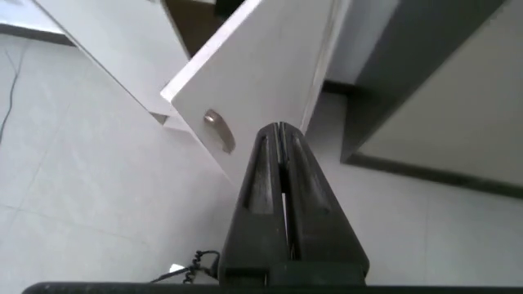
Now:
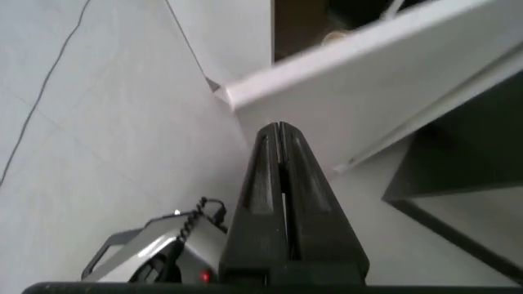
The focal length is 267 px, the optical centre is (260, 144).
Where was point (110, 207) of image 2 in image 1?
[98, 267]
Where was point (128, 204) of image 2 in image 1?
[115, 256]
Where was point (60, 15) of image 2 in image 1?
out of view
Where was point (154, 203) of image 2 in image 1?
[140, 246]
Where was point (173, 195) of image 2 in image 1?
[156, 231]
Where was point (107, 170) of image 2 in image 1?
[83, 232]
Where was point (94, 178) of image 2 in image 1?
[72, 245]
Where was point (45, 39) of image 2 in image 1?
out of view
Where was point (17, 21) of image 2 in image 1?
out of view
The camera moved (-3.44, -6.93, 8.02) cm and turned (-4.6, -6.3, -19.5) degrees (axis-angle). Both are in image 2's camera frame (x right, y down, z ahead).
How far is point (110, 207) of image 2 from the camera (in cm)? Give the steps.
Same point in image 1: (98, 267)
Lens distortion: small
With the camera's turn undone = (98, 267) rotated by (4.6, 6.3, 19.5) degrees = (114, 185)
Shift in y = 185 − 207 = -22 px
Pixels from centre = 185 − 144 = 41 px
Depth = (focal length × move down − pixels from centre × move ahead) ÷ shift = (267 × (-6.93) − 41 × 8.02) ÷ (-22) = (-1850.31 − 328.82) ÷ (-22) = -2179.13 ÷ (-22) = 99.1 cm
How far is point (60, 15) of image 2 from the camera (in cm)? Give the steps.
Same point in image 1: out of view, so can't triangulate
Depth by eye ≈ 108.7 cm
